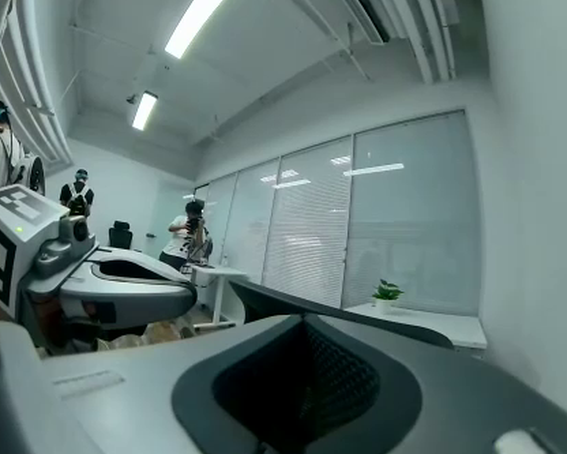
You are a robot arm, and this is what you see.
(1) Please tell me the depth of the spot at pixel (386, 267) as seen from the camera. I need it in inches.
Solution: 71.3 inches
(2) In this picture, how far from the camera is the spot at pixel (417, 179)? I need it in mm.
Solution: 1719 millimetres
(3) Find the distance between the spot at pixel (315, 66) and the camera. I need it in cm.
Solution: 275.0 centimetres
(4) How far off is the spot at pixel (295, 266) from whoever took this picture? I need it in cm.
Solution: 259.4 centimetres
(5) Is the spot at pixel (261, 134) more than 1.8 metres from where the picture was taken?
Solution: yes
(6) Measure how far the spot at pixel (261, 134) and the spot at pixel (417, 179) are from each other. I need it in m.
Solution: 3.028 metres
